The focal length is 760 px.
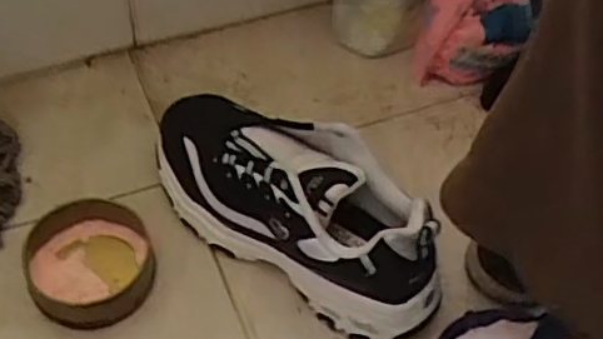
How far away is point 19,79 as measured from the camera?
2.434ft

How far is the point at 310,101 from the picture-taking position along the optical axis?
0.737 meters

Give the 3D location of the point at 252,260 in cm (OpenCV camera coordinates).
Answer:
(-4.0, 7.4, 61.3)

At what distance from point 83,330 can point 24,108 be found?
23.9 centimetres

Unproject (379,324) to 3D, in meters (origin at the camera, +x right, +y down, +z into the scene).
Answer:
(0.058, 0.114, 0.561)

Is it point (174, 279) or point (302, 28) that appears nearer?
point (174, 279)

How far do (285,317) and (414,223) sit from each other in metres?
0.143

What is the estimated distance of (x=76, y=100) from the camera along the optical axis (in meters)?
0.723

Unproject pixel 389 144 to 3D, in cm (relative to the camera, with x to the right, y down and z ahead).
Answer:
(8.3, -2.4, 71.8)

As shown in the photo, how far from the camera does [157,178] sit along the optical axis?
658 millimetres

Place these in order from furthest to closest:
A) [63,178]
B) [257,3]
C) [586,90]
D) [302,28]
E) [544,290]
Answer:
1. [257,3]
2. [302,28]
3. [63,178]
4. [544,290]
5. [586,90]

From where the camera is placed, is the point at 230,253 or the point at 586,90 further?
the point at 230,253

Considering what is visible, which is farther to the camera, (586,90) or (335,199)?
(335,199)

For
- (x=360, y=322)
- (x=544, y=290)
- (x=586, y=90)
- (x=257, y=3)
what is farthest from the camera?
(x=257, y=3)

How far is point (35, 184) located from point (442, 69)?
396 millimetres

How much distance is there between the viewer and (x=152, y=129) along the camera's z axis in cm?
71.4

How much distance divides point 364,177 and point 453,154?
18.3cm

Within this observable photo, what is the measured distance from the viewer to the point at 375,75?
76.0 cm

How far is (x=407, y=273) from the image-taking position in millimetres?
531

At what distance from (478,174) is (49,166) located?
0.392 m

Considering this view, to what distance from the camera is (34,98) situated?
2.365 ft

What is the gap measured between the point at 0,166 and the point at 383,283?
34.4cm

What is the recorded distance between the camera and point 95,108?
72.0 centimetres
